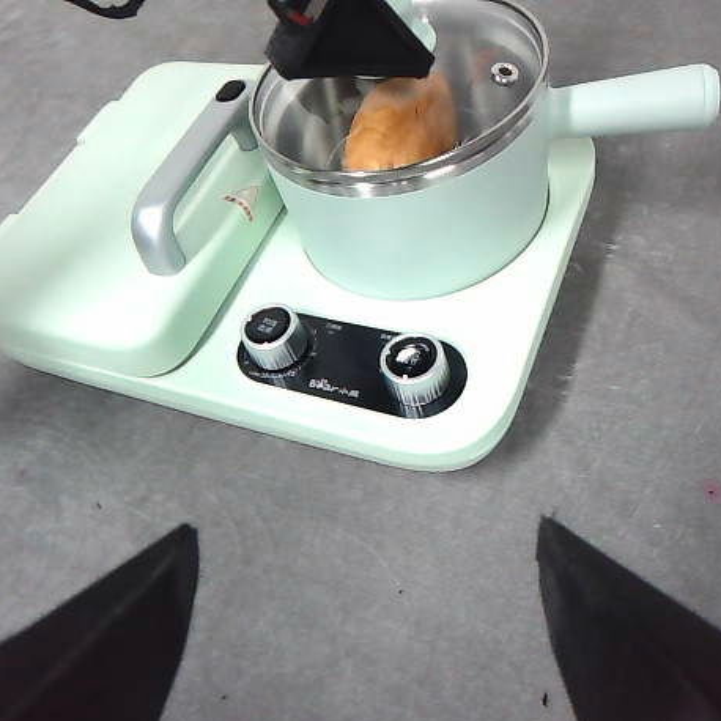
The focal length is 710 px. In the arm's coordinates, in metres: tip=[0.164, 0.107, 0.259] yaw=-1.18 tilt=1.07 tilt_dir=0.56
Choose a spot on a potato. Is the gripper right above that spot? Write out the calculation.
Potato: at (397, 128)
Going straight down, the gripper lands: below the picture
Error right in the picture ≈ -0.010 m
Error up in the picture ≈ 0.270 m
Picture right, in the arm's axes = (cos(yaw), sin(yaw)) = (cos(-1.18), sin(-1.18)) = (0.381, -0.925)
Picture up, in the arm's axes = (-sin(yaw), cos(yaw)) = (0.925, 0.381)
Move = error right * picture right + error up * picture up = -0.010 * (0.381, -0.925) + 0.270 * (0.925, 0.381) = (0.246, 0.112) m
Goal = tip + move = (0.164, 0.107) + (0.246, 0.112) = (0.410, 0.219) m
Distance to move = sqrt(0.246^2 + 0.112^2) = 0.270 m
Lined up (within 0.02 m)? 0.270 >= 0.02, so no
